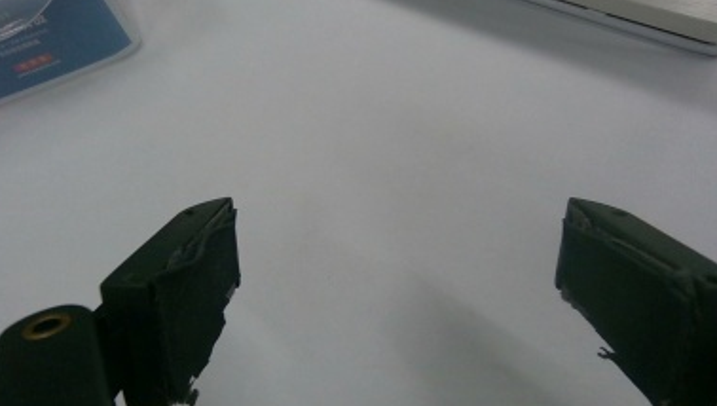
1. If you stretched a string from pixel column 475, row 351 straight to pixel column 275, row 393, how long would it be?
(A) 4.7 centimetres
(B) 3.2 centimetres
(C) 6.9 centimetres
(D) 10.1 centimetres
(C)
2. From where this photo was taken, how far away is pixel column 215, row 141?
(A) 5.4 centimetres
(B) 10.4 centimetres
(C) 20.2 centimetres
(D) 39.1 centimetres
(C)
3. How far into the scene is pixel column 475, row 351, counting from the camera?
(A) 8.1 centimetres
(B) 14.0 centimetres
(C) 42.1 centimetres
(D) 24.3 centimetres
(B)
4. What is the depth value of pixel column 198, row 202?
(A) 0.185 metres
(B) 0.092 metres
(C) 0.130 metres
(A)
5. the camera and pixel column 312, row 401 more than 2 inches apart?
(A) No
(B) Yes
(B)
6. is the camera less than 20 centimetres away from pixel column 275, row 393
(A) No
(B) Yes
(B)
